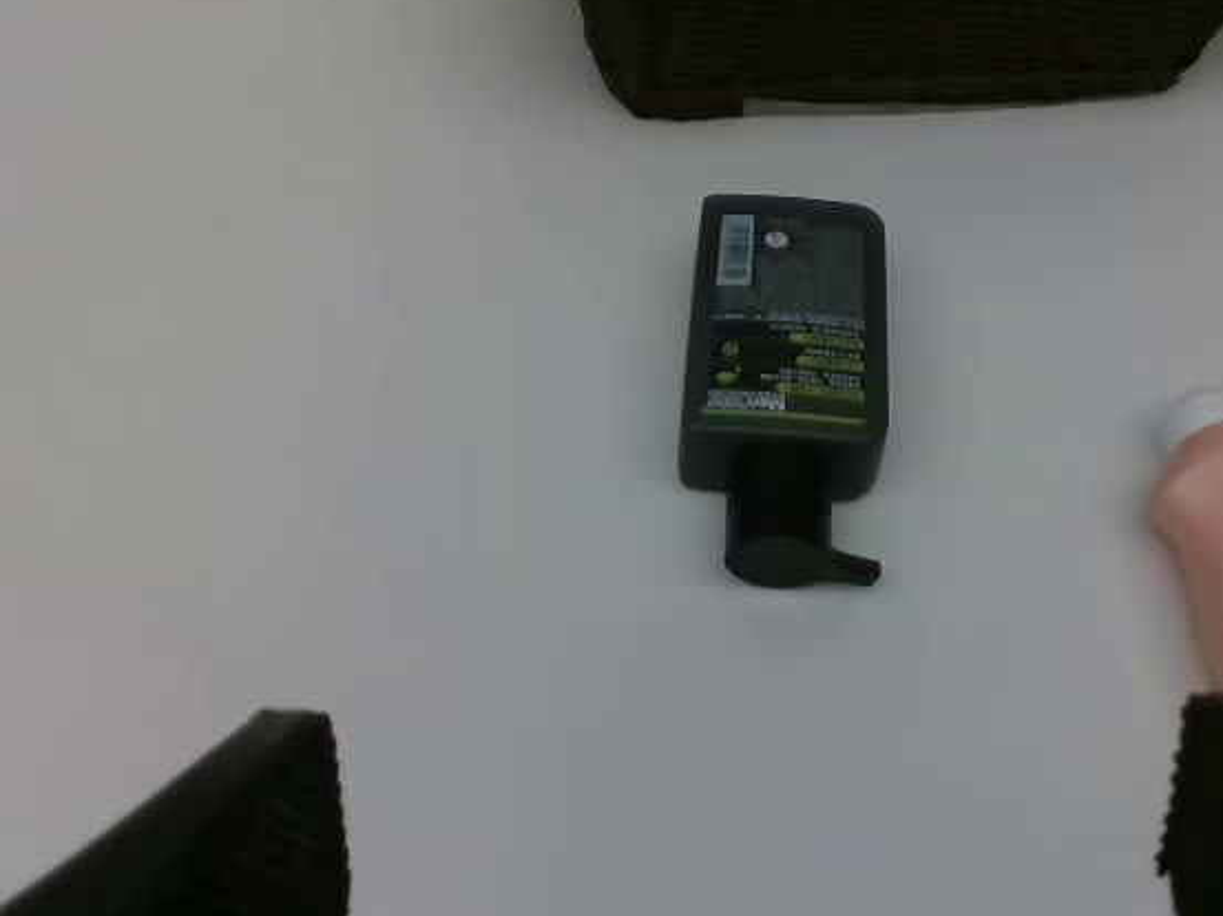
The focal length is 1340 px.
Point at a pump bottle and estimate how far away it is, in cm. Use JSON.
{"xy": [786, 352], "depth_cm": 41.9}
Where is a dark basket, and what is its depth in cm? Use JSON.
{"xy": [929, 23], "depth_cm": 49.4}
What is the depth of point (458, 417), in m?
0.44
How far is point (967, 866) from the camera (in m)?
0.37
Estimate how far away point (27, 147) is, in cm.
49.5
